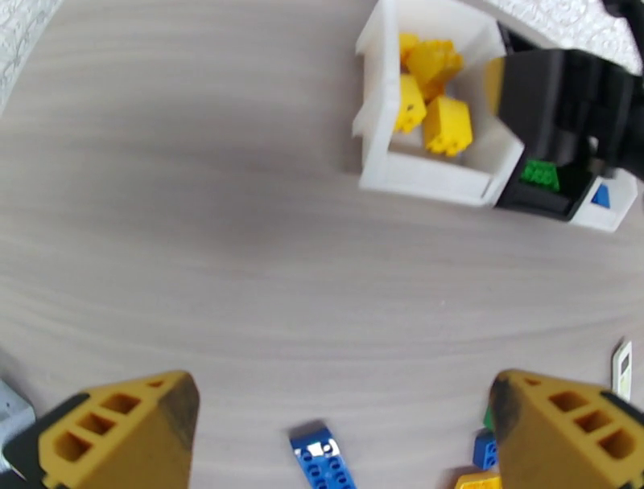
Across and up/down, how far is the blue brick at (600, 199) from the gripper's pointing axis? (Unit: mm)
Aligning the claw with the blue brick at (600, 199) in the tool frame takes 325 millimeters right and 23 millimeters down.
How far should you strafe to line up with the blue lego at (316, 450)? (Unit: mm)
The sideways correction needed to align the end effector with the blue lego at (316, 450) is 16 millimeters left.
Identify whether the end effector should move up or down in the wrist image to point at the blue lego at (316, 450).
Aiming the end effector at the blue lego at (316, 450) requires, in the camera image, a move down.
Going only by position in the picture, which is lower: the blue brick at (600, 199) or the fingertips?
The fingertips are lower in the picture.
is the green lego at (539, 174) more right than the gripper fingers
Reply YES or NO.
YES
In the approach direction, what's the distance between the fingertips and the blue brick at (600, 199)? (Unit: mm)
The gripper's remaining advance to be level with the blue brick at (600, 199) is 238 millimeters.
